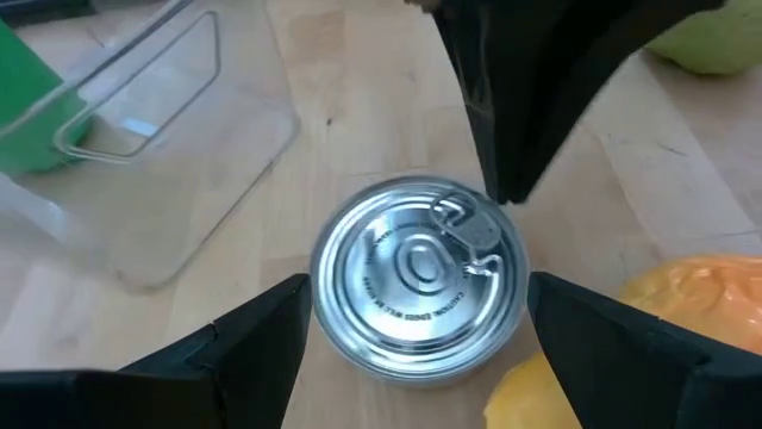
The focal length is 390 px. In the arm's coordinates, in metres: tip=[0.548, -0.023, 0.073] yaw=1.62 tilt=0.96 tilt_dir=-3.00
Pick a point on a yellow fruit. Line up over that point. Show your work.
Yellow fruit: pixel (679, 311)
Where the gripper would land: (425, 325)
Offset right in the image ≈ 0.077 m
Offset up in the image ≈ -0.004 m
Image right, in the arm's axes = (cos(yaw), sin(yaw)) = (cos(1.62), sin(1.62)) = (-0.049, 0.999)
Image up, in the arm's axes = (-sin(yaw), cos(yaw)) = (-0.999, -0.049)
Move = offset right × image right + offset up × image up = 0.077 × (-0.049, 0.999) + (-0.004) × (-0.999, -0.049) = (0.000, 0.077) m
New position = tip + move = (0.548, -0.023) + (0.000, 0.077) = (0.548, 0.054) m
Length of the move = √(0.000² + 0.077²) = 0.077 m
Lined up before moving (within 0.02 m)? 0.077 ≥ 0.02, so no
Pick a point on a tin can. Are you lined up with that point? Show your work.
Tin can: pixel (419, 278)
Where the gripper would land: (425, 325)
Offset right in the image ≈ 0.000 m
Offset up in the image ≈ 0.018 m
Image right, in the arm's axes = (cos(yaw), sin(yaw)) = (cos(1.62), sin(1.62)) = (-0.049, 0.999)
Image up, in the arm's axes = (-sin(yaw), cos(yaw)) = (-0.999, -0.049)
Move = offset right × image right + offset up × image up = 0.000 × (-0.049, 0.999) + 0.018 × (-0.999, -0.049) = (-0.018, -0.001) m
New position = tip + move = (0.548, -0.023) + (-0.018, -0.001) = (0.530, -0.024) m
Length of the move = √((-0.018)² + (-0.001)²) = 0.018 m
Lined up (within 0.02 m)? 0.018 < 0.02, so yes
